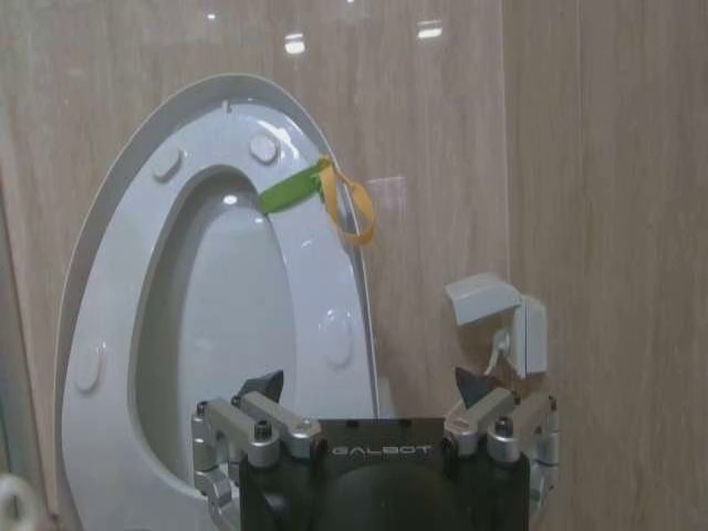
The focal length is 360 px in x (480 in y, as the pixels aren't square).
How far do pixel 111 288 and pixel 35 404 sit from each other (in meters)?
0.542

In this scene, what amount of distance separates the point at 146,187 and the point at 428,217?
0.474 metres

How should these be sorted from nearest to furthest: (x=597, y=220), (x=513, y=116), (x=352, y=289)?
(x=352, y=289) < (x=597, y=220) < (x=513, y=116)

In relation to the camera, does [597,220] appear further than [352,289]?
Yes

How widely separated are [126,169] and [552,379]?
2.375ft

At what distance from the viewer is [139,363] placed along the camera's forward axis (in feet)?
1.434

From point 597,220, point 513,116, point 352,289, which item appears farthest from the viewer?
point 513,116

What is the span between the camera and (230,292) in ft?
1.546

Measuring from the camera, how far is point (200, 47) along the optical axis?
28.51 inches

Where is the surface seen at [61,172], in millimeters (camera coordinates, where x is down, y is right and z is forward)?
(-155, -629, 753)

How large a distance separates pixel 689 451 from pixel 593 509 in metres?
0.213

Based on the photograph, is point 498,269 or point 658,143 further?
point 498,269

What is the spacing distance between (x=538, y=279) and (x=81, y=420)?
715 millimetres

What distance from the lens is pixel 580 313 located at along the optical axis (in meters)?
0.547

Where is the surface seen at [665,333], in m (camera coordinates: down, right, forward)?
(0.052, 0.335, 0.387)

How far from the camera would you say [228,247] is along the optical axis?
47.4 centimetres

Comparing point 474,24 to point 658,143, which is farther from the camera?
point 474,24

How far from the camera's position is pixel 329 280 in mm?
377

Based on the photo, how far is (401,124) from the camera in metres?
0.700

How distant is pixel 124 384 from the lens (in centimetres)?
41.1

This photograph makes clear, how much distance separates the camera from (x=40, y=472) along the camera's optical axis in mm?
760

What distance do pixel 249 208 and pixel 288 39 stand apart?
0.374 metres

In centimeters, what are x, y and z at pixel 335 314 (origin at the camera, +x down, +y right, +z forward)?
(3.3, -2.2, 35.9)
